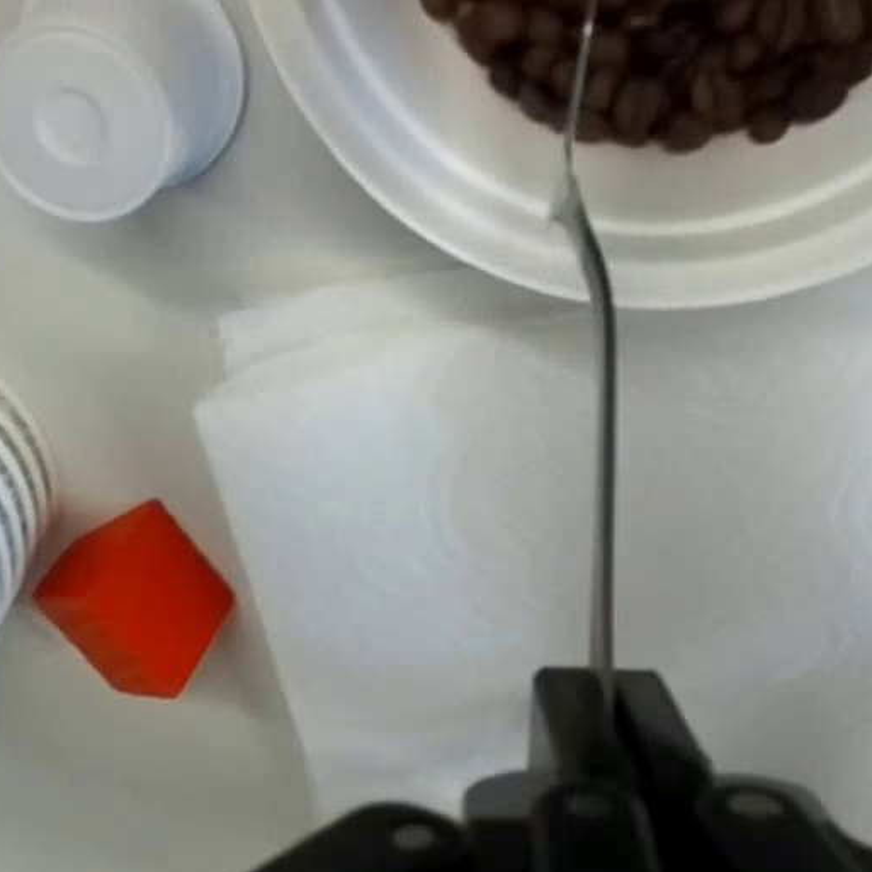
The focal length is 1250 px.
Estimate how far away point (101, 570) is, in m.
0.336
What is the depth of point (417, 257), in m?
0.295
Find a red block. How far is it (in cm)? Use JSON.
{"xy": [133, 599], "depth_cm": 33.7}
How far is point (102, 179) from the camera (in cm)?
24.4
